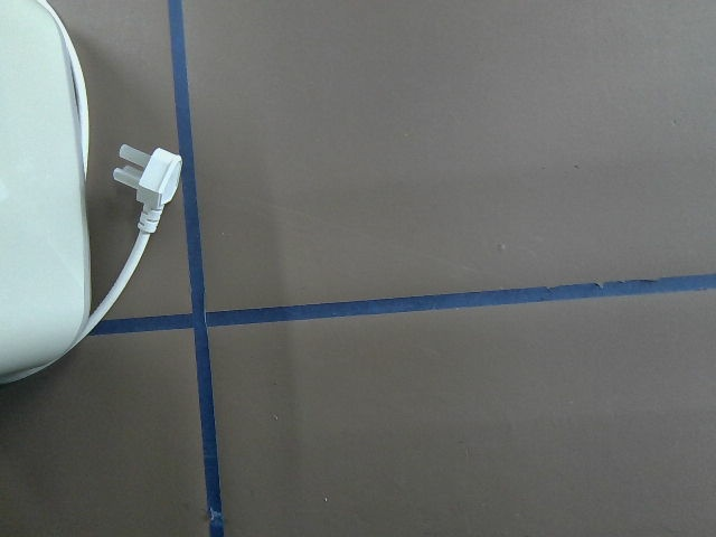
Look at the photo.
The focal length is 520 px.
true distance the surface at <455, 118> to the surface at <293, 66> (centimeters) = 11.6
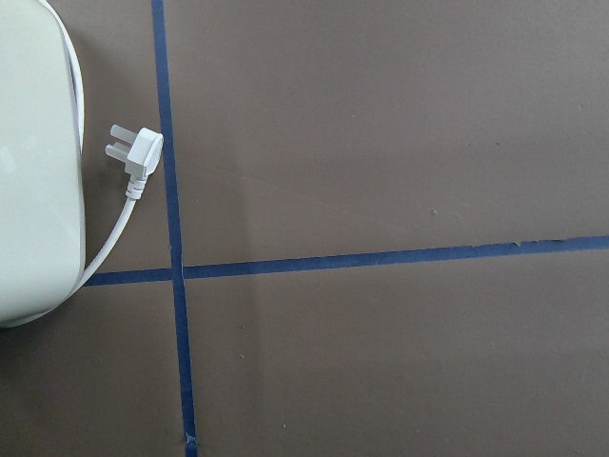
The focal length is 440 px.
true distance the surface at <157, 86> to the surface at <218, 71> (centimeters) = 5.2
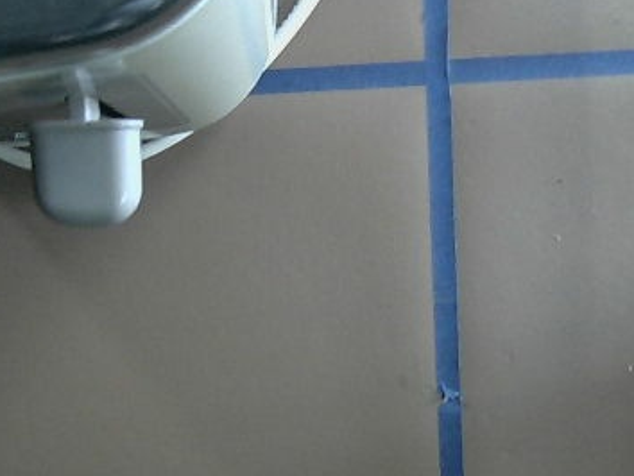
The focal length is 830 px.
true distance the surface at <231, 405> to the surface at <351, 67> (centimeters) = 14.8
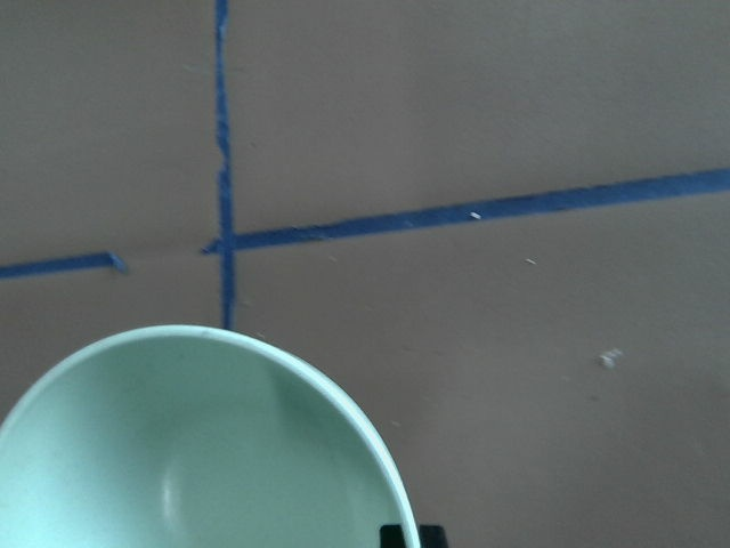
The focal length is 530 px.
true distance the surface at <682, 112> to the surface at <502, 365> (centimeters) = 14.5
